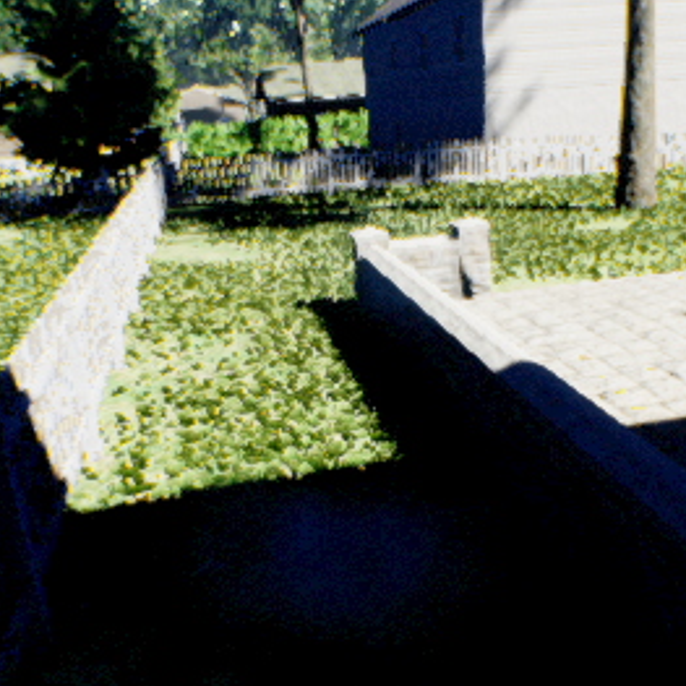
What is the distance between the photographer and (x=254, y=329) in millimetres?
10735

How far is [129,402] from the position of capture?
8.34 m

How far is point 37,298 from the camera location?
13560mm

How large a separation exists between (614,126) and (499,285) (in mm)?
17937

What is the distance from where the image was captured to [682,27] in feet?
88.7

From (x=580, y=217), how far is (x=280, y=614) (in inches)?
564

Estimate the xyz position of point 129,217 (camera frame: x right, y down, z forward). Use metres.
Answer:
(-3.21, -1.86, 12.97)

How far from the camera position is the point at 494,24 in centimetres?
2610

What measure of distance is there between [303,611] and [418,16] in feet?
106

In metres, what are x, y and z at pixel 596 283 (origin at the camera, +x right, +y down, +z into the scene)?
(3.52, -0.80, 11.48)

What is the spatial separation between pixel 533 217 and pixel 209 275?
730cm

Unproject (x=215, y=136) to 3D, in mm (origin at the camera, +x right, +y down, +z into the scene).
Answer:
(-7398, -11944, 50325)

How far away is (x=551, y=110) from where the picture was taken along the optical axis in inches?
1065

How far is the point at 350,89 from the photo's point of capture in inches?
2167

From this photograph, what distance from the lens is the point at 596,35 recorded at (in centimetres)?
2666

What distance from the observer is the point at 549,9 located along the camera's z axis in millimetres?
26227

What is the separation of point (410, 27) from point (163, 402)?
98.2ft
